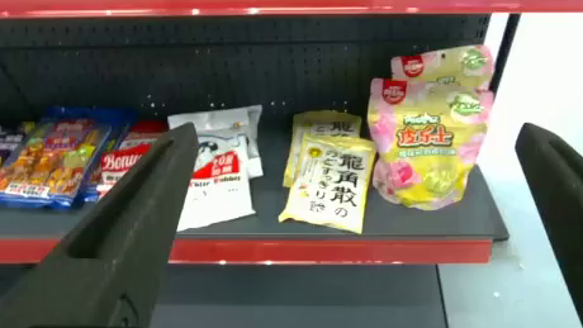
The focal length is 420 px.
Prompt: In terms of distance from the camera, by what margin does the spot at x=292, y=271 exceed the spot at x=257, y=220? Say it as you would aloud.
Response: Thirty-seven centimetres

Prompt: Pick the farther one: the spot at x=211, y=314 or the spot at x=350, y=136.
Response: The spot at x=211, y=314

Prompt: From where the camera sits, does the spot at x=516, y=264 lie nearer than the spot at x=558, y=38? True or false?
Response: True

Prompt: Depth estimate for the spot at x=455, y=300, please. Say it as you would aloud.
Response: One hundred five centimetres

